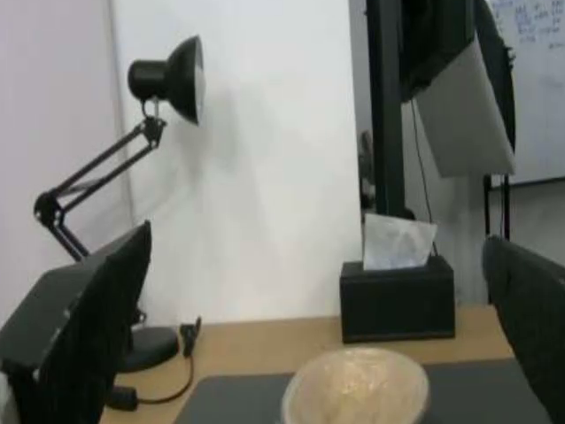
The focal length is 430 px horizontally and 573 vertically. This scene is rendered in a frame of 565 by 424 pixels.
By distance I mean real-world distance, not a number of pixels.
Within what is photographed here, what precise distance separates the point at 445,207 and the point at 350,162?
91.99 inches

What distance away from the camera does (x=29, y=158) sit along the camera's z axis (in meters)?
1.024

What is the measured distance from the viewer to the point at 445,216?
305.1cm

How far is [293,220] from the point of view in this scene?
3.145 feet

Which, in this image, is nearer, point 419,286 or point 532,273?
point 532,273

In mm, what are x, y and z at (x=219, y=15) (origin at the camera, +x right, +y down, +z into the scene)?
(-138, -318, 958)

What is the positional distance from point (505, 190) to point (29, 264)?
2028 millimetres

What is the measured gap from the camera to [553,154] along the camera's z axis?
273.7 centimetres

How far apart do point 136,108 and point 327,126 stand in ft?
1.418

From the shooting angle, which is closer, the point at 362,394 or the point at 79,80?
the point at 362,394

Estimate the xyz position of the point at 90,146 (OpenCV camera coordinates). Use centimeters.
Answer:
(-44.2, -11.2, 100.1)

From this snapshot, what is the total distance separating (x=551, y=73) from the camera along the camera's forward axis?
2.712m

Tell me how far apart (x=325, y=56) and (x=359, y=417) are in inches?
23.70

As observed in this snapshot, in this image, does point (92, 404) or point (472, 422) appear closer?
point (92, 404)

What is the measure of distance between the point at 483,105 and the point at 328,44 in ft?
3.843

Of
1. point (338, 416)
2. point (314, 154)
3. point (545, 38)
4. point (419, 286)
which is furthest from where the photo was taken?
point (545, 38)

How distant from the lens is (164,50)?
3.230ft

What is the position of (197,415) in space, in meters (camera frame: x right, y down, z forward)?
(-0.122, 0.218, 0.602)

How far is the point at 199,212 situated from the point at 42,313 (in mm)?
912

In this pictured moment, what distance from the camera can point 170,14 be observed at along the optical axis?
0.975m

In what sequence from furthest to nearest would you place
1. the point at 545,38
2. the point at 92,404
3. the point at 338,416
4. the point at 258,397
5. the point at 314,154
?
1. the point at 545,38
2. the point at 314,154
3. the point at 258,397
4. the point at 338,416
5. the point at 92,404

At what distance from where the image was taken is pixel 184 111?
80.6 cm

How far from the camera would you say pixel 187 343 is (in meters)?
0.839
